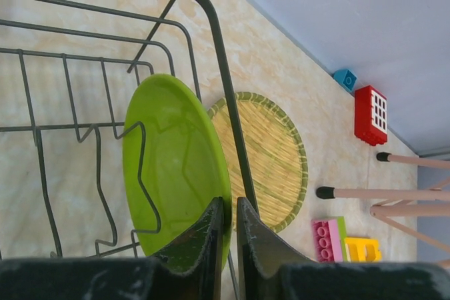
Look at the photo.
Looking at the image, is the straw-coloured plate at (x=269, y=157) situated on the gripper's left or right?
right

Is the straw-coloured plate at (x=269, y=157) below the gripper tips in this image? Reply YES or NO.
NO

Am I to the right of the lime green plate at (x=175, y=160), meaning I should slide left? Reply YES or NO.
YES

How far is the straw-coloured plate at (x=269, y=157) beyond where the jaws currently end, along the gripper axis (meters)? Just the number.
0.173

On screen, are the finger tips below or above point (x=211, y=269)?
above

